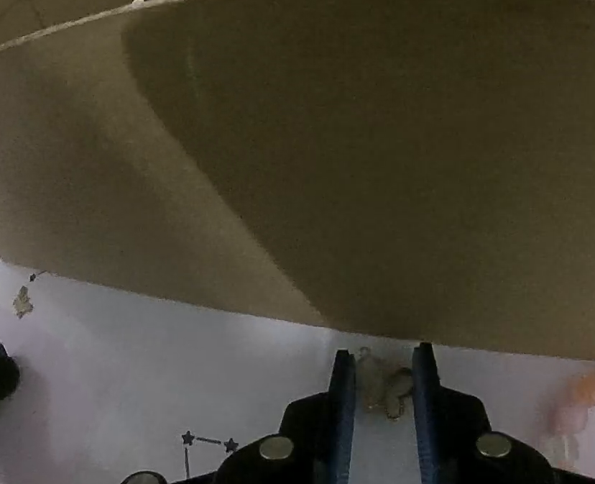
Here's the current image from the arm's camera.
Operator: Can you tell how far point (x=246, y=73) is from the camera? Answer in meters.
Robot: 0.059m.
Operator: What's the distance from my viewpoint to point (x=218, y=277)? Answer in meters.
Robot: 0.128m.
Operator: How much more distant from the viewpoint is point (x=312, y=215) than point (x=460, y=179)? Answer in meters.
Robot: 0.021m.
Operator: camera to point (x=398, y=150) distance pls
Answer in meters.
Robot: 0.064m.
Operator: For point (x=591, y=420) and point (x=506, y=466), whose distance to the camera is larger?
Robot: Point (x=591, y=420).
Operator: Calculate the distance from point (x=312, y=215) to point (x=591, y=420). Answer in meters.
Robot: 0.104m.
